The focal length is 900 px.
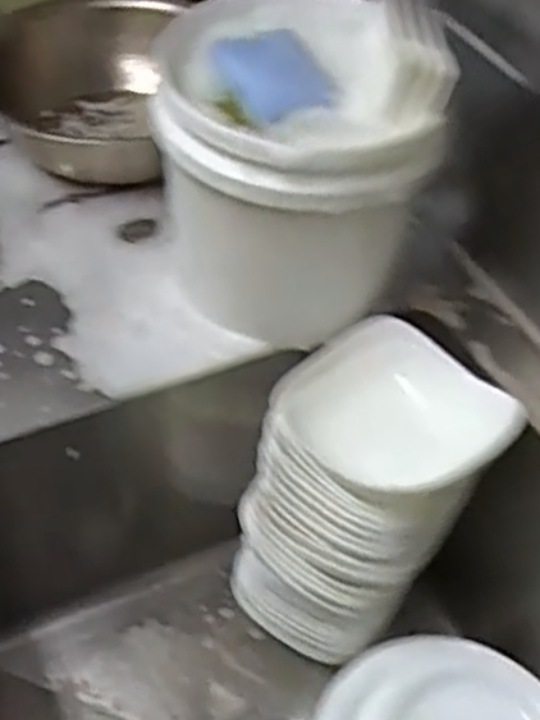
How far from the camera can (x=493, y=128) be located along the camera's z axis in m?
0.853

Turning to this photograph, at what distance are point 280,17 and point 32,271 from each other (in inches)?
11.63

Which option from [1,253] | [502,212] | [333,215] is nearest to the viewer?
[333,215]

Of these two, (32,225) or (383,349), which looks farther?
(32,225)

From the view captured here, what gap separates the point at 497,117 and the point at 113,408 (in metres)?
0.448

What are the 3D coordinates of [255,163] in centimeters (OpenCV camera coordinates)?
(-1.0, -12.9, 60.0)

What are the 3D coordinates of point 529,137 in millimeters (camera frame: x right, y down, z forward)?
(232, -199, 837)

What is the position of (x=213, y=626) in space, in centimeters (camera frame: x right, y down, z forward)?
(-5.8, 27.1, 89.8)

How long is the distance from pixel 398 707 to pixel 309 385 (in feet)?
0.880

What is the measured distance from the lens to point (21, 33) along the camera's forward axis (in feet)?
2.986

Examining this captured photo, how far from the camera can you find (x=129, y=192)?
0.854 meters

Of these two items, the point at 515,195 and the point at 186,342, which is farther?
the point at 515,195

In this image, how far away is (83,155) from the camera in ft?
2.587

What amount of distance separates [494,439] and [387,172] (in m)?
0.206

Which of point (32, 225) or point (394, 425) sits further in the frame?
point (32, 225)

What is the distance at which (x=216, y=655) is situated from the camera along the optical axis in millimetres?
891

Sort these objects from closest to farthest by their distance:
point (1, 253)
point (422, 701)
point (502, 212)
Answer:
point (422, 701) < point (1, 253) < point (502, 212)

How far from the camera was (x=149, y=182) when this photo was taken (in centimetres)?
85.5

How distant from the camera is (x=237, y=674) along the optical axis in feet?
2.927

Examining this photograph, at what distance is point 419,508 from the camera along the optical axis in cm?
65.8

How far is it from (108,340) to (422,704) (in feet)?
1.268

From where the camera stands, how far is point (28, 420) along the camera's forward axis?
66.7 cm

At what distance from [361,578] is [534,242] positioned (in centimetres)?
37.1
